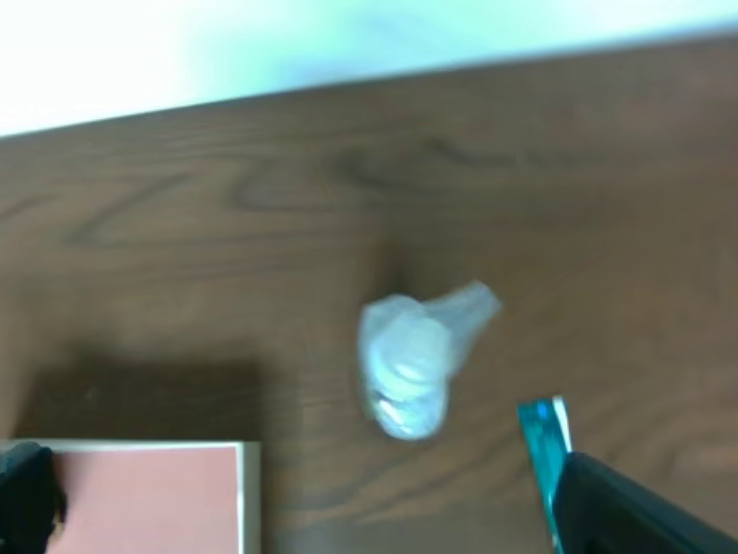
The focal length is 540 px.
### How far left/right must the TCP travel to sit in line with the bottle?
right 0.059 metres

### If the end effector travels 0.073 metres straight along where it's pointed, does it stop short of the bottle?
yes

